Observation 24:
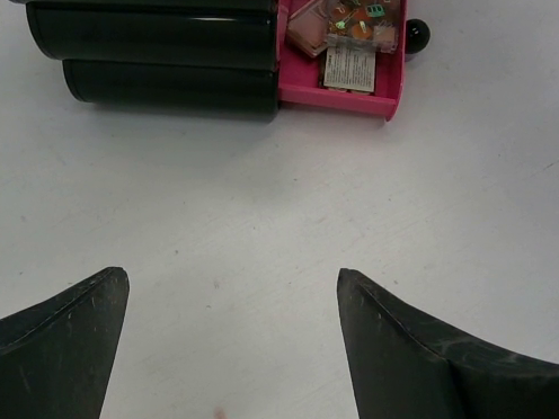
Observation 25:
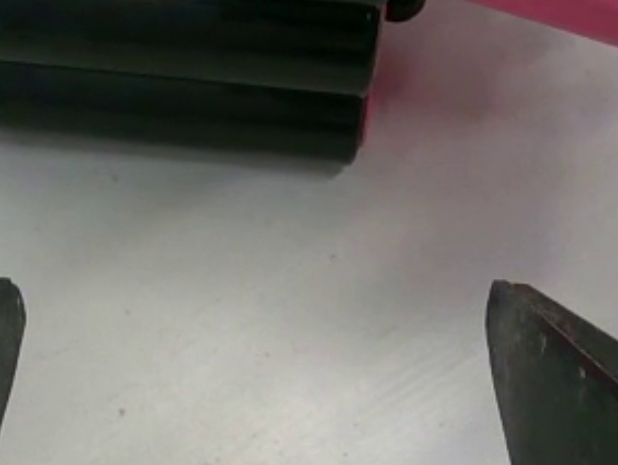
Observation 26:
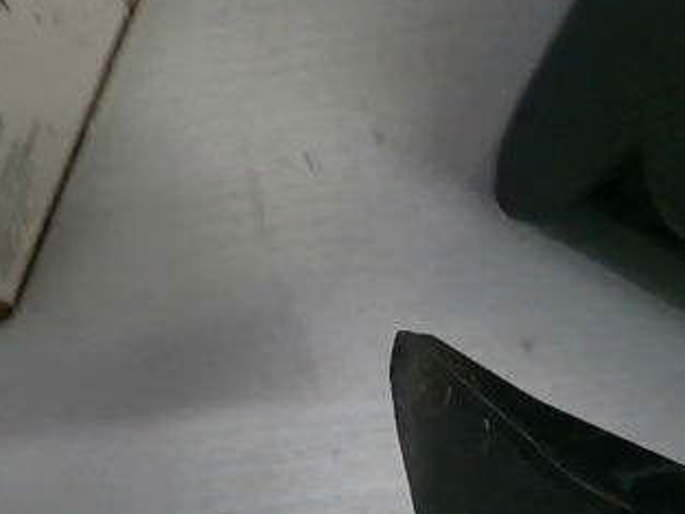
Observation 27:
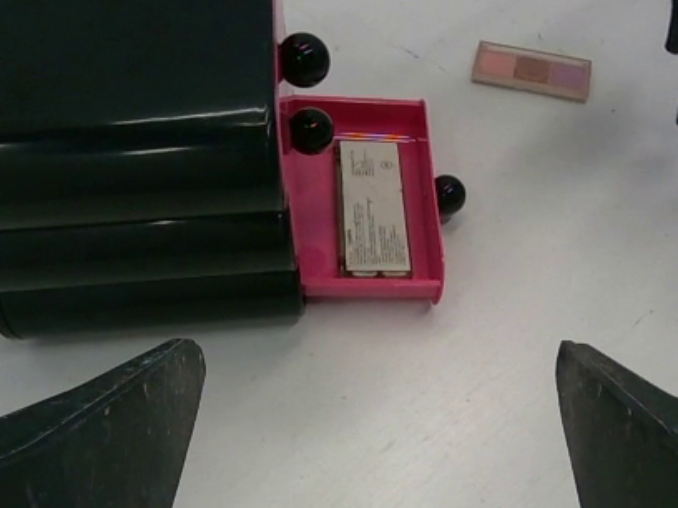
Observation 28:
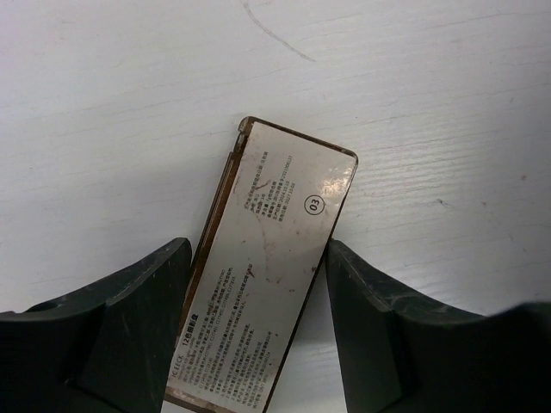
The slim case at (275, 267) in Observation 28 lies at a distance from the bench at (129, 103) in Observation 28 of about 10cm.
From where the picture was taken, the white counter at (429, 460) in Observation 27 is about 40cm away.
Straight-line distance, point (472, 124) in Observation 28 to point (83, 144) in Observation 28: 17cm.
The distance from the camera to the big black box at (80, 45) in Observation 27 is 35cm.
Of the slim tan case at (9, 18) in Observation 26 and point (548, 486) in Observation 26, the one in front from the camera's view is point (548, 486) in Observation 26.
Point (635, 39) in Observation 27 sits 61cm from the camera.
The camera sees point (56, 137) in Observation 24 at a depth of 42cm.
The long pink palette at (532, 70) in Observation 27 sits 58cm from the camera.
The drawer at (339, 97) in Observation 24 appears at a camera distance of 38cm.
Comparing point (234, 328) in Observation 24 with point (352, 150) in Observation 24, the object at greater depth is point (352, 150) in Observation 24.
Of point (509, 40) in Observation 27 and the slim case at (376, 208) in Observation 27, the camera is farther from point (509, 40) in Observation 27.
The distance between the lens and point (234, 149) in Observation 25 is 40cm.
